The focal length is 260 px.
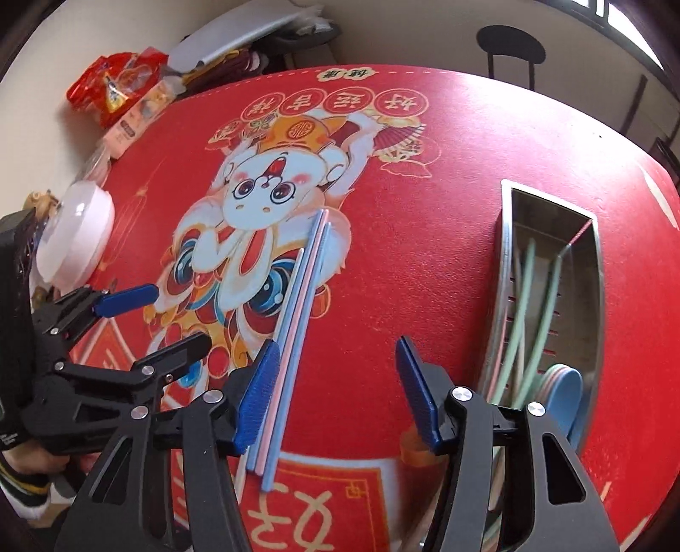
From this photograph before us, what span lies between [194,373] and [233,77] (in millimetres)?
784

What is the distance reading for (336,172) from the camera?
0.25 meters

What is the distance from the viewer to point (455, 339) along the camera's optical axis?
0.550 ft

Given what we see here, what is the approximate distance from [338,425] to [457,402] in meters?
0.12

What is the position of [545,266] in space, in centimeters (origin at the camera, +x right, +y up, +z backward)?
(17.3, 1.3, -16.6)

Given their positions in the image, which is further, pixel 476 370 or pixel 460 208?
pixel 460 208

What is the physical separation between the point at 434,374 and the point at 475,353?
0.10m

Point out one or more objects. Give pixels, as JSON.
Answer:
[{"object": "blue spoon", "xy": [565, 399]}, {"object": "tray", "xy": [595, 272]}]

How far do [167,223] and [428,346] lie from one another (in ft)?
1.07

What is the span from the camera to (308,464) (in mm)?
155

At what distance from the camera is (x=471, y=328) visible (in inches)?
6.58

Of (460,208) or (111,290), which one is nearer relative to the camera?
(460,208)

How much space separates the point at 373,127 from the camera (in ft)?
0.87

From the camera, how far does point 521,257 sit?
0.568ft

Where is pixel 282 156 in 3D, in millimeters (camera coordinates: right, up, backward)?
(-60, 145, -275)

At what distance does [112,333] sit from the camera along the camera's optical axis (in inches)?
9.63

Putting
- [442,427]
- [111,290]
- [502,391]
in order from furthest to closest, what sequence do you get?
[111,290]
[502,391]
[442,427]

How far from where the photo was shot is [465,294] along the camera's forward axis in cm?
17.7
